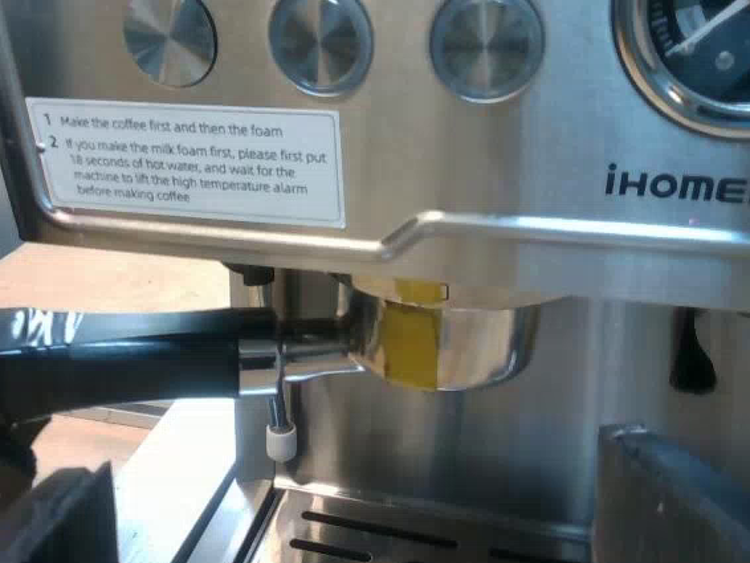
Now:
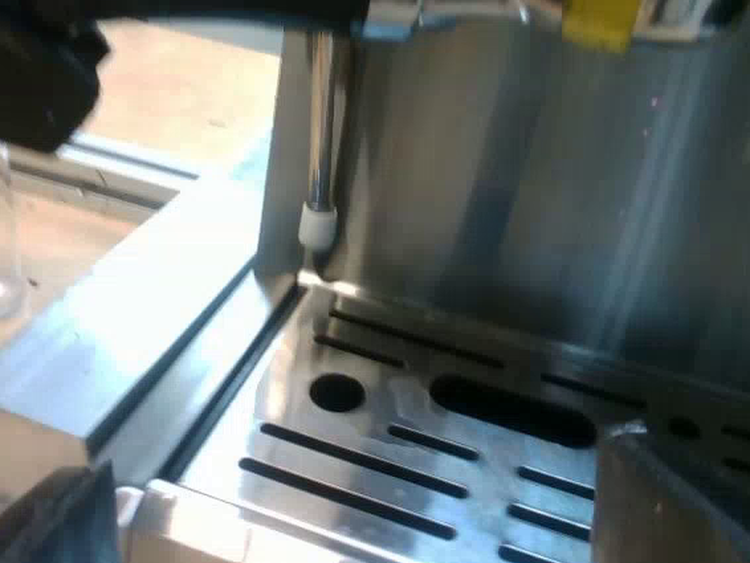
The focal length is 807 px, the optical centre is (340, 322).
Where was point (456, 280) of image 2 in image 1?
[406, 472]
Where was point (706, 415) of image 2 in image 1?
out of view
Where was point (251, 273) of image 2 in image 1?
[234, 481]
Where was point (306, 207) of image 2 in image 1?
[269, 429]
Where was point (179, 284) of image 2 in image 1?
[173, 503]
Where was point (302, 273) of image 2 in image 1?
[277, 479]
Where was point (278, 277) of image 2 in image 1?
[258, 483]
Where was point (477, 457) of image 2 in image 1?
out of view
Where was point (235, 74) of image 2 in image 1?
hidden
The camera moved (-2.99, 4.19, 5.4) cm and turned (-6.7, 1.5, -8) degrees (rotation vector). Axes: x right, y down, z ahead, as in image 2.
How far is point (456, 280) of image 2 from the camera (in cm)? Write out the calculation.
Match in image 1: (406, 472)
Lens distortion: small
Corrected for the turn = (406, 472) rotated by (6.7, -1.5, 8) degrees = (369, 382)
Disparity in y = 382 - 280 = 102 px
Pixels from centre = 382 - 322 = 60 px
Depth = (focal length · move down - pixels from centre · move ahead) / disparity = (807 · 4.19 - 60 · 5.4) / 102 = (3381.33 - 324) / 102 = 3057.33 / 102 = 30.0 cm
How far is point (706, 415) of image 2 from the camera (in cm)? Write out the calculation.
Match in image 1: out of view, so can't triangulate
Depth by eye ≈ 27.7 cm
